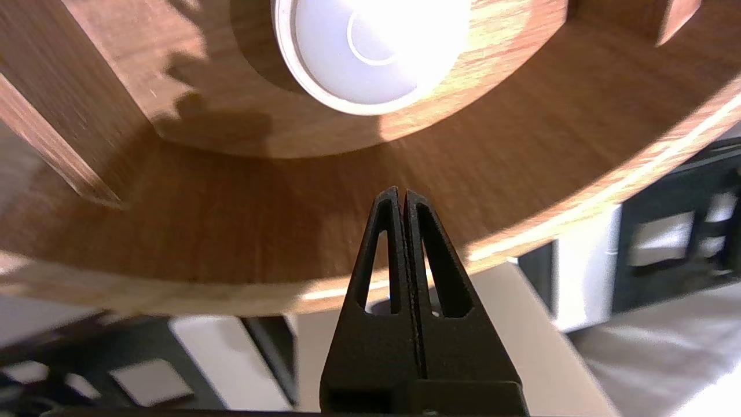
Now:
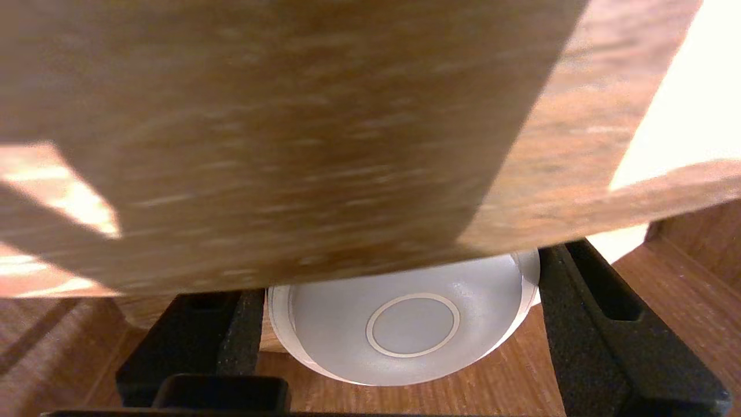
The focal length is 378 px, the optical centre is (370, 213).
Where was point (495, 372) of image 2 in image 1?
[446, 145]
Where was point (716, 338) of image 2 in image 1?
[596, 76]
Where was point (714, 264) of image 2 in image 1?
[600, 28]
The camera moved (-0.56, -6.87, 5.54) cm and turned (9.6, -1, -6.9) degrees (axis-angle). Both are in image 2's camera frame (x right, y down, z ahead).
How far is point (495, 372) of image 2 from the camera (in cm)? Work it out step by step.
Same point in image 1: (446, 145)
Lens distortion: small
Without the rotation = (446, 145) rotated by (-9.6, 1, 6.9) degrees = (456, 219)
Shift in y = 219 − 372 = -153 px
Pixels from centre = 219 − 213 = 6 px
Depth = (focal length × move down − pixels from centre × move ahead) ÷ shift = (378 × (-6.87) − 6 × 5.54) ÷ (-153) = (-2596.86 − 33.24) ÷ (-153) = -2630.1 ÷ (-153) = 17.2 cm
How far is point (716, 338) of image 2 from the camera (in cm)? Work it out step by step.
Same point in image 1: (596, 76)
Lens distortion: small
Without the rotation = (596, 76) rotated by (-9.6, 1, 6.9) degrees = (607, 170)
Shift in y = 170 − 338 = -168 px
Pixels from centre = 170 − 213 = -43 px
Depth = (focal length × move down − pixels from centre × move ahead) ÷ shift = (378 × (-6.87) − (-43) × 5.54) ÷ (-168) = (-2596.86 − (-238.22)) ÷ (-168) = -2358.64 ÷ (-168) = 14.0 cm
